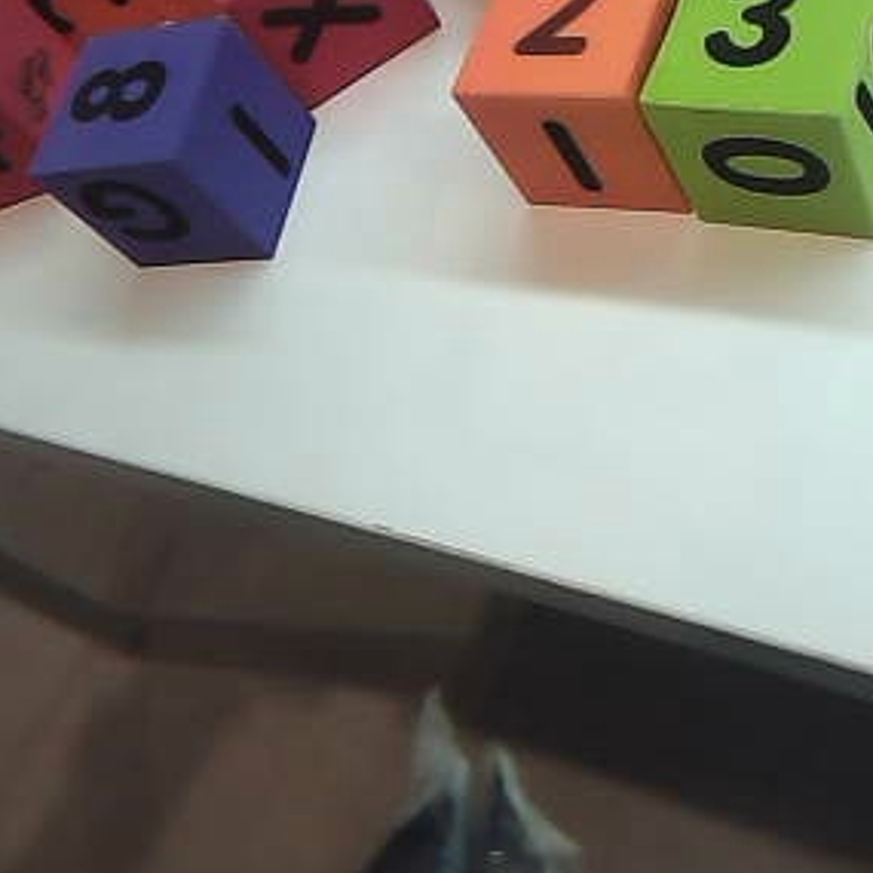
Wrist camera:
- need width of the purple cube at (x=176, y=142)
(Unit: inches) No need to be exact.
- about 3 in
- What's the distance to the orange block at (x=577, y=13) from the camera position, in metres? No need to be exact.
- about 0.34 m
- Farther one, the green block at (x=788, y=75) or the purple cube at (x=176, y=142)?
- the purple cube
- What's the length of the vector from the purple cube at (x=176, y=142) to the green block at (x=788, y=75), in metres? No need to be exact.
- about 0.17 m
